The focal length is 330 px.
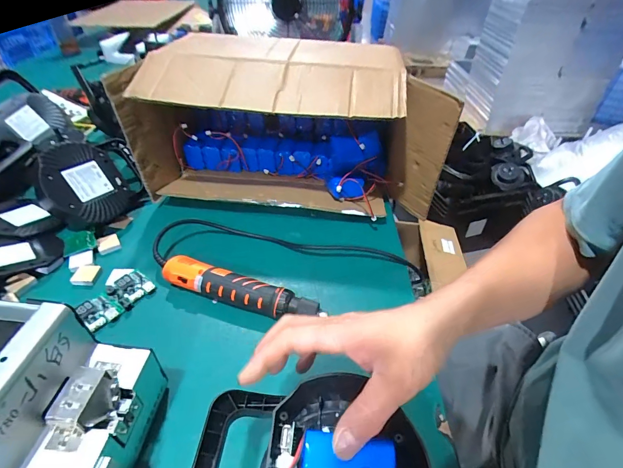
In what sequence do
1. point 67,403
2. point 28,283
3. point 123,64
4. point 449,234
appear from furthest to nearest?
point 123,64
point 449,234
point 28,283
point 67,403

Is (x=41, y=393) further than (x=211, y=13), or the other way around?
(x=211, y=13)

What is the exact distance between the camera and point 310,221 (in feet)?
1.990

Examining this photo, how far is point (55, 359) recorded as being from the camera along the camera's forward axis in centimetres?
28.0

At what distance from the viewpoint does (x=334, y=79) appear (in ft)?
1.626

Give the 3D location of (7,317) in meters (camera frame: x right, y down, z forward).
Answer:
(-0.278, 0.077, 0.305)

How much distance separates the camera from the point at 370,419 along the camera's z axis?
229mm

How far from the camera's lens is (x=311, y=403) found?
0.300 m

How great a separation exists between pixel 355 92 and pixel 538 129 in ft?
7.854

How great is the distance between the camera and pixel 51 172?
51.5cm

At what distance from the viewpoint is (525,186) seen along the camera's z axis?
136.6 cm

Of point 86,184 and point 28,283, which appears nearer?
point 28,283

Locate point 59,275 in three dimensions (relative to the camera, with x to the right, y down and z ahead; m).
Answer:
(-0.381, 0.063, 0.503)

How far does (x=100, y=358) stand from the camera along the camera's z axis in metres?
0.322

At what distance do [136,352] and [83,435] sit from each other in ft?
0.245

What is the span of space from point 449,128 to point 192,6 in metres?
1.770

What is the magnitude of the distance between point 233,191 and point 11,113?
530 millimetres

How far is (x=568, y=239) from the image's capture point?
0.327 meters

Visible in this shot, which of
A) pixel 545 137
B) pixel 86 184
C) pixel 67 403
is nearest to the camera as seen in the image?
pixel 67 403

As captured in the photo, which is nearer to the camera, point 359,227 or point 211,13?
point 359,227

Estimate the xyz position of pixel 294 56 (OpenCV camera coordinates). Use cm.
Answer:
(-2.7, -29.4, 54.2)

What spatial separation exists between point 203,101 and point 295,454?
58.2cm
